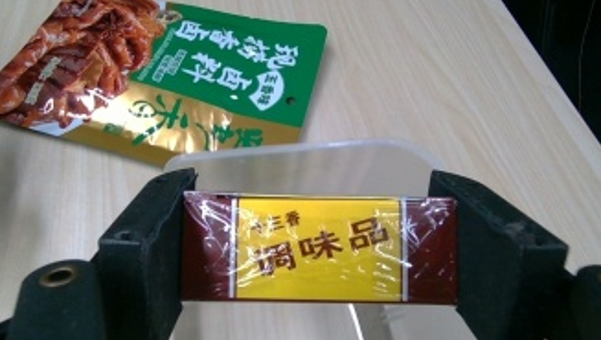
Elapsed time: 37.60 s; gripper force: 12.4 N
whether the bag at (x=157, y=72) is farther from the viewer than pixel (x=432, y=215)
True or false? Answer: true
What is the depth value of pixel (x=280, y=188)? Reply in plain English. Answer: About 201 millimeters.
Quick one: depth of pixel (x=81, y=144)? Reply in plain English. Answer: That's 267 millimeters.
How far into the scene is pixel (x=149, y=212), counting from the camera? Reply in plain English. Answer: That's 74 millimeters.
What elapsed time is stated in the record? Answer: 37.60 s
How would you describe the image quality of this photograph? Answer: Somewhat soft and low in resolution
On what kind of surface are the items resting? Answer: A light wood-grain tabletop
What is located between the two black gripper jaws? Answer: A shiny wrapped box in yellow and dark brown, bearing Chinese characters, is between the jaws.
